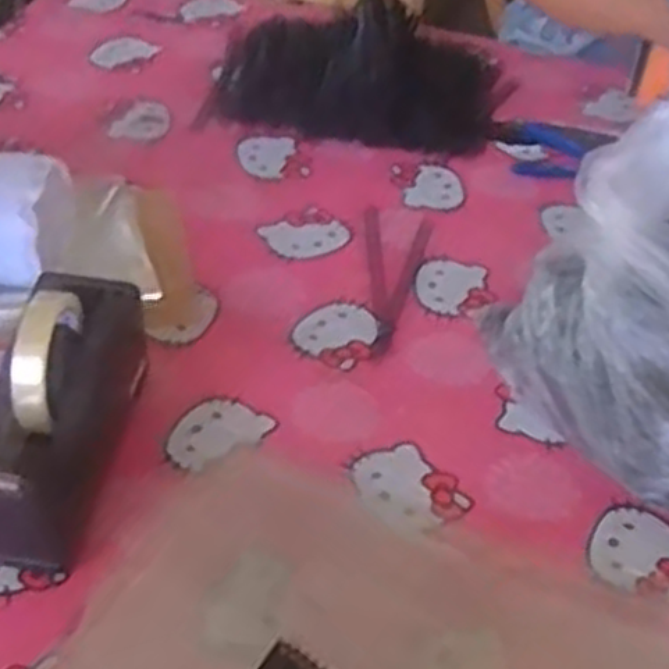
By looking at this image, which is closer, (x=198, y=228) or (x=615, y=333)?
(x=615, y=333)

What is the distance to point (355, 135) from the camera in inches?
43.89

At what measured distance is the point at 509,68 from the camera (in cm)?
126.2

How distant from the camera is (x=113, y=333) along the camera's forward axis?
75.0 centimetres

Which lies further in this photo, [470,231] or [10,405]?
[470,231]

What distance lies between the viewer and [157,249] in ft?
3.151

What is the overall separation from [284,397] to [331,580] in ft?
0.599

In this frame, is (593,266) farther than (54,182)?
No

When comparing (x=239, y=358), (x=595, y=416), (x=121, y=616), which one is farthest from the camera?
(x=239, y=358)

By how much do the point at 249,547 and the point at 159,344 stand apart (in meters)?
0.222

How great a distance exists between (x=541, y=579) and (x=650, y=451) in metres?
0.115

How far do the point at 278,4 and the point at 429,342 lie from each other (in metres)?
0.644

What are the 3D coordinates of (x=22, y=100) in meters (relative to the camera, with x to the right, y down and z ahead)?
(-0.342, -0.256, 1.148)

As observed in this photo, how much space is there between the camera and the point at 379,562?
27.63 inches

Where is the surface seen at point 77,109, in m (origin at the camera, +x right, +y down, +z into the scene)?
(-0.282, -0.246, 1.144)

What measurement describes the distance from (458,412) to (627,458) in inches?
6.15

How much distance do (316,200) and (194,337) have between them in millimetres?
232

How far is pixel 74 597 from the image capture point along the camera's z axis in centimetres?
67.2

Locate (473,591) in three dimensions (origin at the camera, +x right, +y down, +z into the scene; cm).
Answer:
(9.4, 17.5, 68.9)

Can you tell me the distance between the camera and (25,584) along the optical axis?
0.676 metres

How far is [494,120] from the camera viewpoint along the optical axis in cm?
116.0

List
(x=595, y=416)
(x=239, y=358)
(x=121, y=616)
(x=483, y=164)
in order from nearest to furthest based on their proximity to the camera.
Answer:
(x=121, y=616)
(x=595, y=416)
(x=239, y=358)
(x=483, y=164)

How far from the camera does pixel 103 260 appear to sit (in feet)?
3.085
